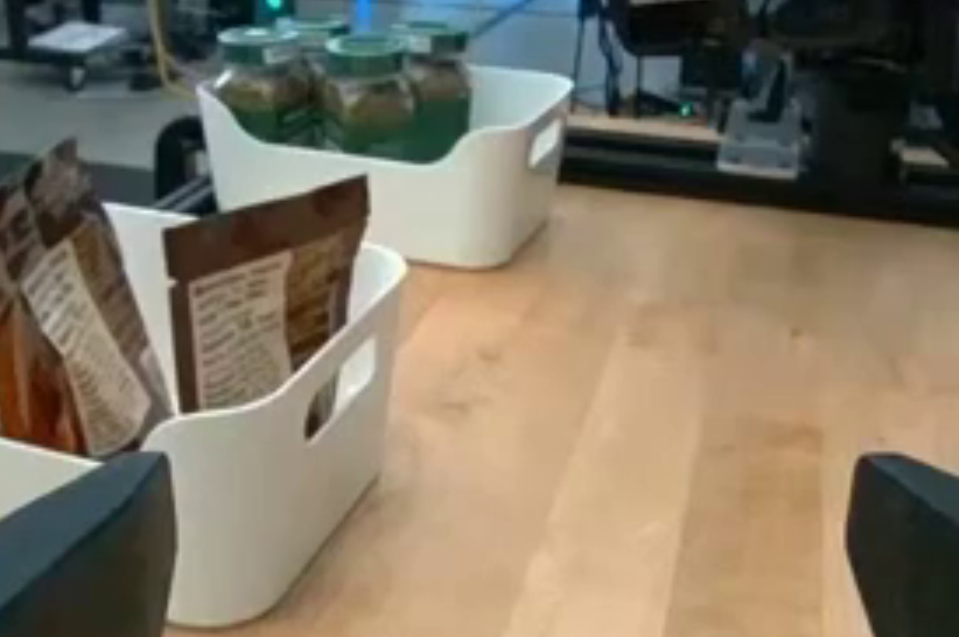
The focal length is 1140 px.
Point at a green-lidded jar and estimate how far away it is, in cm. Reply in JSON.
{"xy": [372, 99], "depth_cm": 62.7}
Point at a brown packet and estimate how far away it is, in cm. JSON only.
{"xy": [75, 393], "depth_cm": 33.1}
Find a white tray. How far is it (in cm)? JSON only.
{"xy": [463, 204], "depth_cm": 62.0}
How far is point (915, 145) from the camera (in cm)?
78.2
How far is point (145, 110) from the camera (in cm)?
418.5
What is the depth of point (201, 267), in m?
0.314
